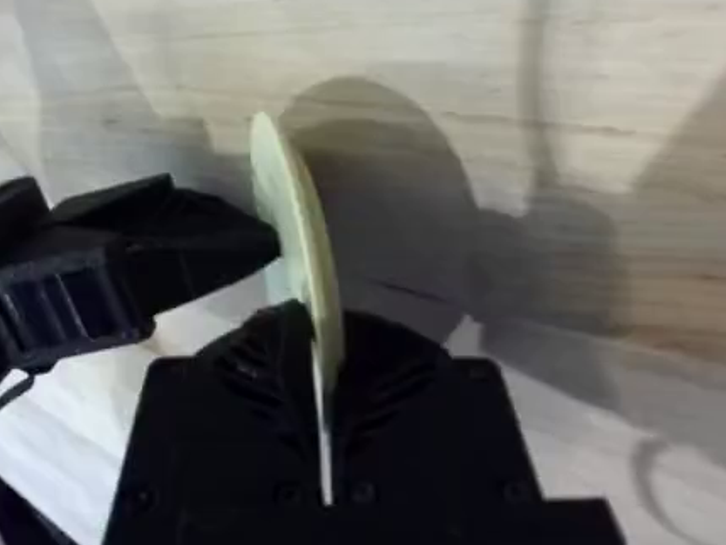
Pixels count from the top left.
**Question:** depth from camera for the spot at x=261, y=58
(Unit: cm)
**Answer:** approx. 22.4 centimeters

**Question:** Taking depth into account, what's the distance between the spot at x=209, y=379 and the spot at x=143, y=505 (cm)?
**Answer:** approx. 3.8 centimeters

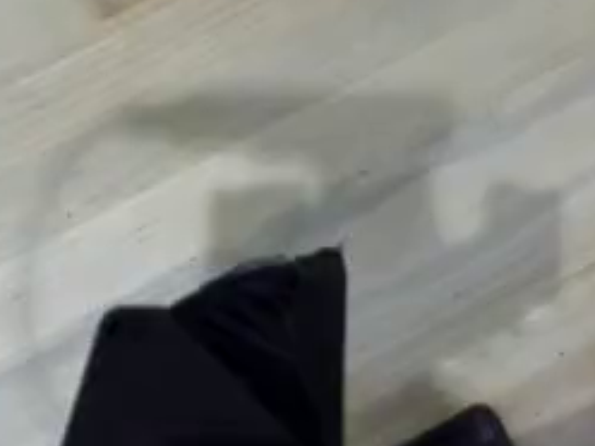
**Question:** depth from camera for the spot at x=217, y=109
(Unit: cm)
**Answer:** approx. 48.4 centimeters

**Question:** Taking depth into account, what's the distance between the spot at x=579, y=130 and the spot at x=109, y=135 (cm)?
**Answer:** approx. 26.5 centimeters

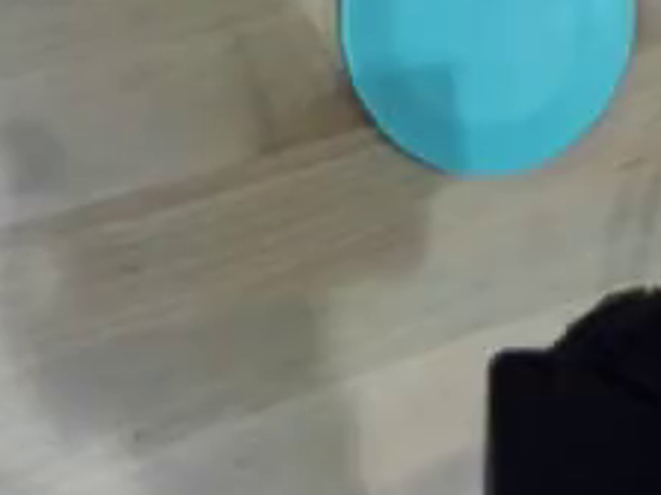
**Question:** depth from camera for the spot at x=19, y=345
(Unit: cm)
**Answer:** approx. 37.5 centimeters

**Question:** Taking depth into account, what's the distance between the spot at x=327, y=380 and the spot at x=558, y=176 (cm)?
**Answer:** approx. 11.9 centimeters

